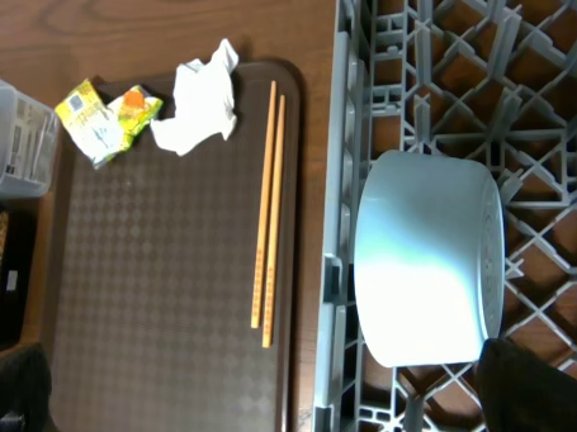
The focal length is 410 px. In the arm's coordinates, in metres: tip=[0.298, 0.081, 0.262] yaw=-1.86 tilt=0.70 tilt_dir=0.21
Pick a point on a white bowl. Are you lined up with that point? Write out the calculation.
White bowl: at (430, 242)
Spot straight below the gripper: (388, 321)
Gap right in the picture: about 0.036 m
Gap up in the picture: about 0.042 m
Picture right, in the arm's axes = (cos(yaw), sin(yaw)) = (cos(-1.86), sin(-1.86)) = (-0.285, -0.958)
Picture up, in the arm's axes = (-sin(yaw), cos(yaw)) = (0.958, -0.285)
Move = gap right * picture right + gap up * picture up = 0.036 * (-0.285, -0.958) + 0.042 * (0.958, -0.285) = (0.030, -0.046) m
Goal = tip + move = (0.298, 0.081) + (0.030, -0.046) = (0.328, 0.035) m
Distance to move = sqrt(0.030^2 + (-0.046)^2) = 0.055 m
Lined up (within 0.02 m)? 0.055 >= 0.02, so no
